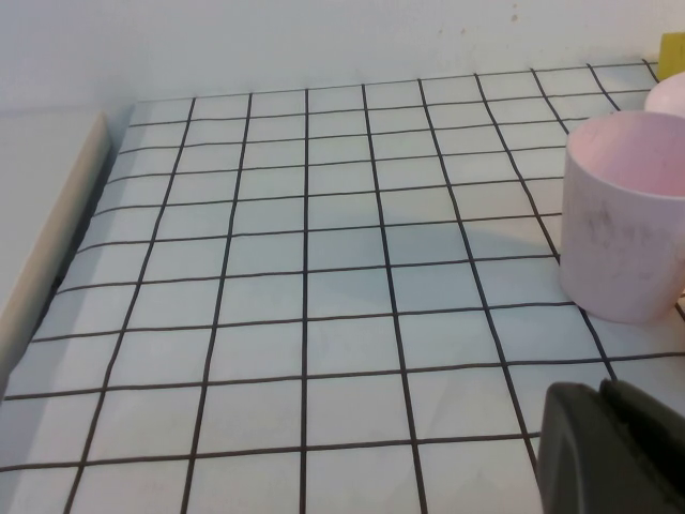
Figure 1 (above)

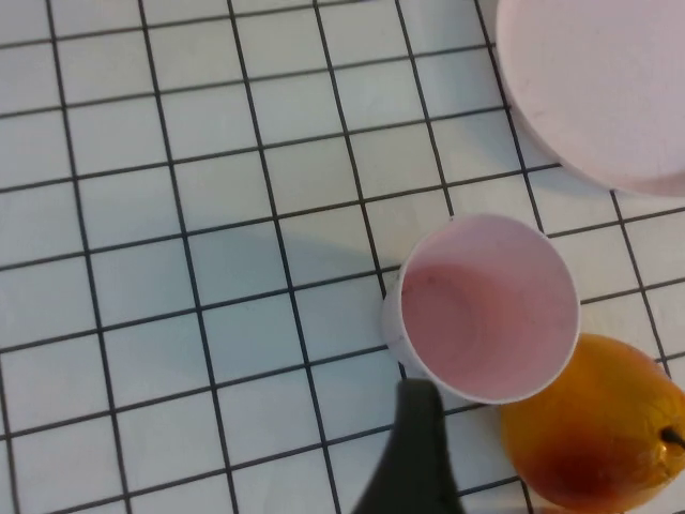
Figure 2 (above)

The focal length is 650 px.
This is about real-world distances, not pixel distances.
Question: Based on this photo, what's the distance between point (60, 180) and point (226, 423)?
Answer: 6.4 in

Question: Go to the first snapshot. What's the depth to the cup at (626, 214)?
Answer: 11.9 in

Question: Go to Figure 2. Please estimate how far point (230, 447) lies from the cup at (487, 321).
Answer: 6.0 in

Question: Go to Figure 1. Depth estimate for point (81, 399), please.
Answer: 13.2 in

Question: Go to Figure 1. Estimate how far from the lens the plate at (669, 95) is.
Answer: 19.4 in

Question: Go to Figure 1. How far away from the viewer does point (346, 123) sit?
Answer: 21.3 in

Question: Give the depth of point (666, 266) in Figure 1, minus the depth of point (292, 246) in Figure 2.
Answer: -2.2 in

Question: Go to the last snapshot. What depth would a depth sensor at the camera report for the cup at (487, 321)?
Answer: 14.1 in

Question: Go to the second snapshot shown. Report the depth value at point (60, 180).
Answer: 14.4 in

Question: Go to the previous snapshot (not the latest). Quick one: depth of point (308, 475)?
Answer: 11.6 in

